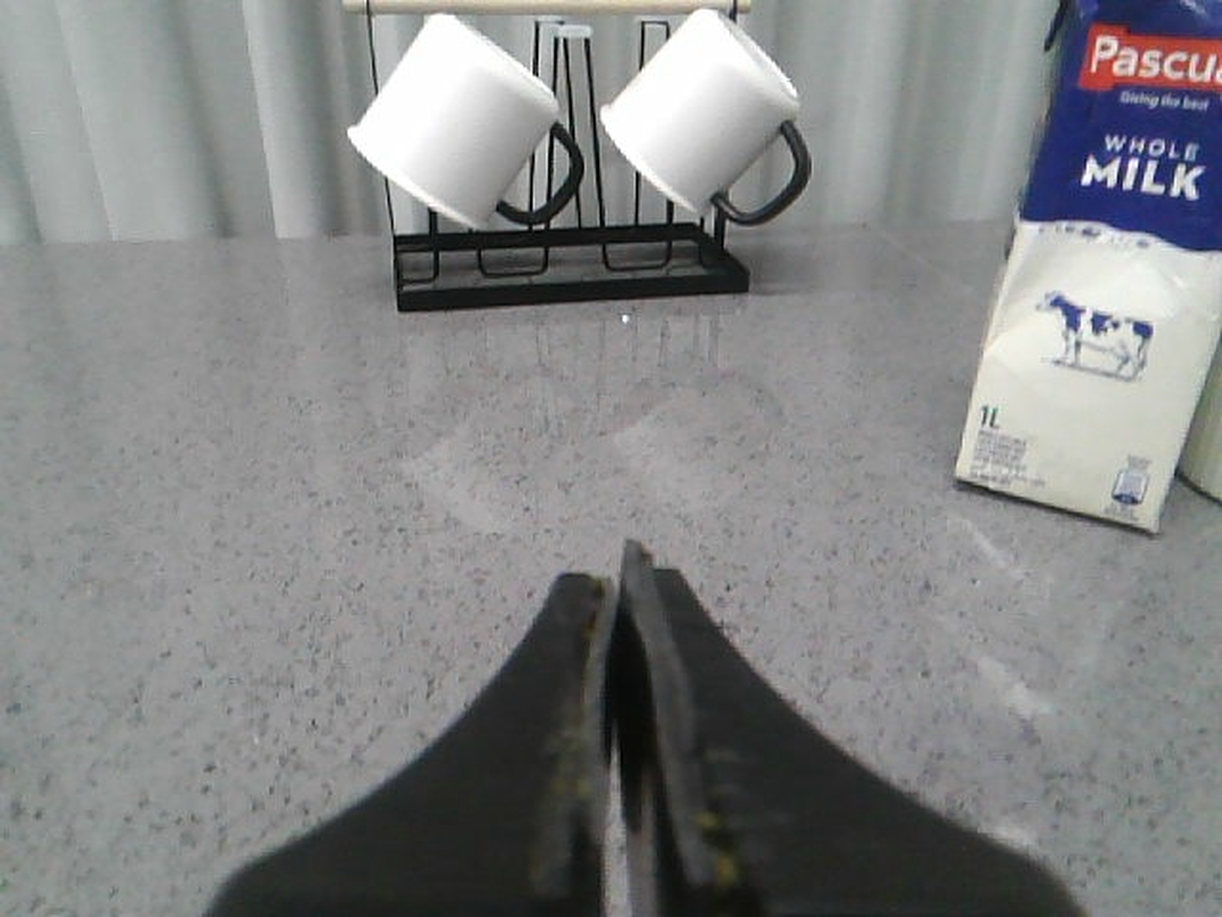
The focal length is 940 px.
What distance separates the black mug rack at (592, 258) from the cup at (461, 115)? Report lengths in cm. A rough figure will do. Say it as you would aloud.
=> eighteen centimetres
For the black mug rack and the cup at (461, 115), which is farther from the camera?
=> the black mug rack
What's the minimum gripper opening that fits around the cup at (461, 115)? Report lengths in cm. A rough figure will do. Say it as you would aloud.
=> twelve centimetres
